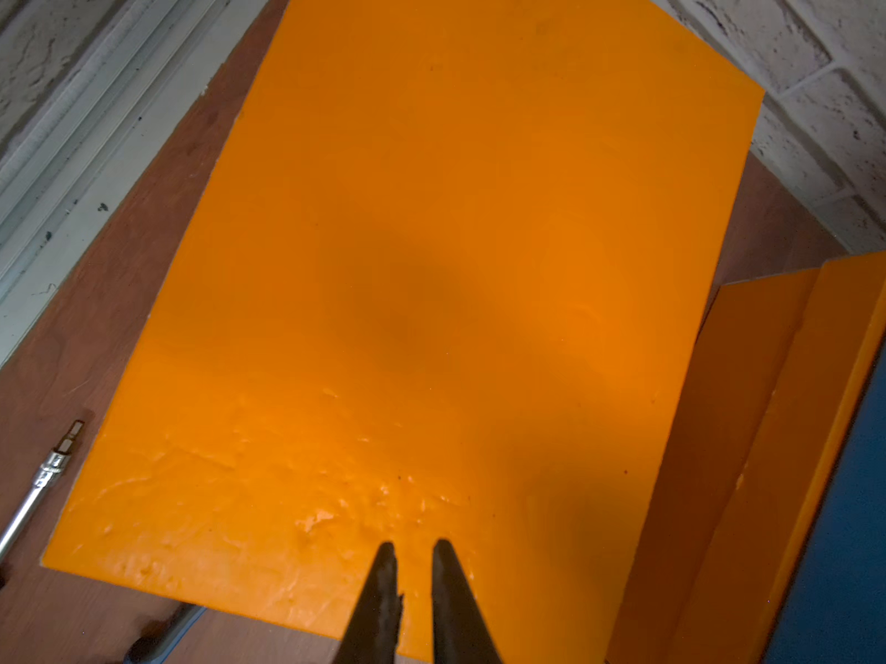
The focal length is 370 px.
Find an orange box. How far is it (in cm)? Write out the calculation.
Location: (408, 365)
Edges: (185, 237), (683, 378)
Size in pixels = √((683 - 185)² + (378 - 237)²) = 518 px
Real size ≈ 25.0 cm
Depth = focal length · real size / size in pixels = 370 · 25.0 / 518 = 17.9 cm
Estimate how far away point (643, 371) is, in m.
0.197
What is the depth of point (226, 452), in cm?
14.9
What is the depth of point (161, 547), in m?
0.143
